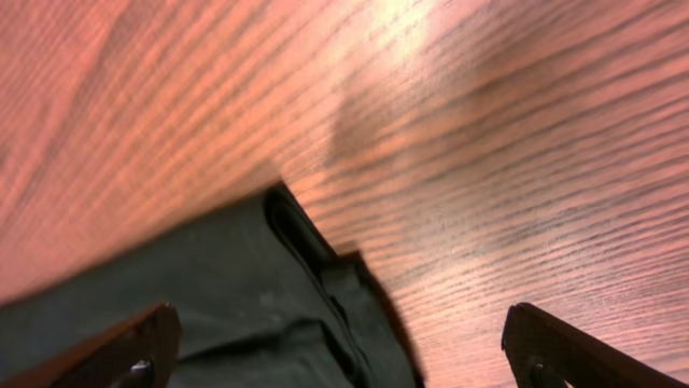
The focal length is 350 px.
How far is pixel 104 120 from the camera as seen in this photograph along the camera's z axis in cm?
20.9

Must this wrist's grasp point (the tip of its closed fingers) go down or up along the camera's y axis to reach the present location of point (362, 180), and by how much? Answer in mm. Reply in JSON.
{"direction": "up", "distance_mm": 41}

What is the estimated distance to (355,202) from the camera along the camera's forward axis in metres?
0.18

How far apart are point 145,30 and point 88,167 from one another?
0.11 metres

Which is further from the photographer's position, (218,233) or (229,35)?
(218,233)

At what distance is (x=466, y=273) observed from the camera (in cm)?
18.1

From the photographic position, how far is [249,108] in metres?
0.18

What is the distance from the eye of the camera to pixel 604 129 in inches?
5.46

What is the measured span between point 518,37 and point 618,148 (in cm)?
6.1

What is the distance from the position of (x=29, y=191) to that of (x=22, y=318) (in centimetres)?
15.9

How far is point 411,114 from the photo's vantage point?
6.20 inches

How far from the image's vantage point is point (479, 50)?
0.14 metres

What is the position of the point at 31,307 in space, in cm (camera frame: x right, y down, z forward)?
(-28.5, 10.6, 31.9)

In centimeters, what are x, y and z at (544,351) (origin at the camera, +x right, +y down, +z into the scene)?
(4.5, 3.6, 7.7)

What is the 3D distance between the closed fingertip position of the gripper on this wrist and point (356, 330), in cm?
12.7

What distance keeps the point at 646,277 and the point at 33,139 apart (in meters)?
0.36

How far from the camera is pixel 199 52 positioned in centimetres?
17.5

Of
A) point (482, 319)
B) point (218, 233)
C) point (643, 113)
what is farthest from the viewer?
point (218, 233)

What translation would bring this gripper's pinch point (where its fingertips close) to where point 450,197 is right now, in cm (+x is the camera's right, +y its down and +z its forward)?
(5.3, -3.2, 7.3)

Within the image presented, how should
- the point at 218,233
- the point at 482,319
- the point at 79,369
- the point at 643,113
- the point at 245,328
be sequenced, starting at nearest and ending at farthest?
1. the point at 79,369
2. the point at 643,113
3. the point at 482,319
4. the point at 218,233
5. the point at 245,328

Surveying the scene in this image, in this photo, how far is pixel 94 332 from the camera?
0.30 meters

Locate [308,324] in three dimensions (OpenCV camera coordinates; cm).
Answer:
(-2.1, 8.5, 22.3)

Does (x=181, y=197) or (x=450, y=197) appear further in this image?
(x=181, y=197)

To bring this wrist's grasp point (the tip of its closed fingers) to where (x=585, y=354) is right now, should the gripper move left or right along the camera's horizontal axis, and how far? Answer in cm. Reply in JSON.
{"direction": "right", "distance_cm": 4.6}

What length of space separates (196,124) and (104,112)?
6.4cm

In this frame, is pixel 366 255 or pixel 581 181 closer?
pixel 581 181
